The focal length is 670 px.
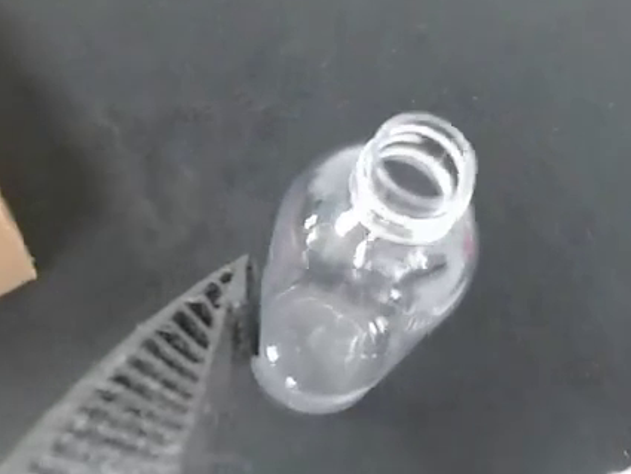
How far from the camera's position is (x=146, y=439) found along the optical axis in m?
0.093

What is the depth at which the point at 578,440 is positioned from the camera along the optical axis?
8.11 inches

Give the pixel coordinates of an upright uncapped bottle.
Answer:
[370,272]

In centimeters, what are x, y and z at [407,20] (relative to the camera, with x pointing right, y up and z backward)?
(3.7, 8.6, -26.2)

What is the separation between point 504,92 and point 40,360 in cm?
18.4

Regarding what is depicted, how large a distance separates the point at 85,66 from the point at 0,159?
44mm

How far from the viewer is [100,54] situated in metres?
0.234

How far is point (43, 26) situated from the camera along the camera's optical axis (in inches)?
9.26

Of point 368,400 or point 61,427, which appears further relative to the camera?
point 368,400

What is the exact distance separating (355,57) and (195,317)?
160 mm

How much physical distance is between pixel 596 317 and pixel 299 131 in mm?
117

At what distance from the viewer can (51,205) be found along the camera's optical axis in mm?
210

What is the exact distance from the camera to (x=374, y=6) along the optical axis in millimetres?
262

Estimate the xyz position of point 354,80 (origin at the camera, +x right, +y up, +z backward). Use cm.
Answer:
(1.4, 5.8, -24.5)

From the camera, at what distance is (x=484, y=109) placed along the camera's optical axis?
9.84 inches

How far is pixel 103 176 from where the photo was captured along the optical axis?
0.216 meters

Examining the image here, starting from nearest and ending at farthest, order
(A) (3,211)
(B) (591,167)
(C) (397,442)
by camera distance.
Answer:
(A) (3,211)
(C) (397,442)
(B) (591,167)

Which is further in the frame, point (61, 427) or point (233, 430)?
point (233, 430)
